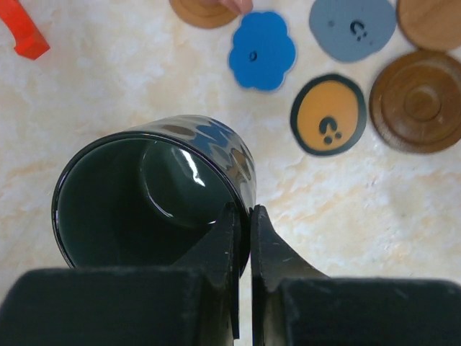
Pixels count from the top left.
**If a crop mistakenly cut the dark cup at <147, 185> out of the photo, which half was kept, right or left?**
right

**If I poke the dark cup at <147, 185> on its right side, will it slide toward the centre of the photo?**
no

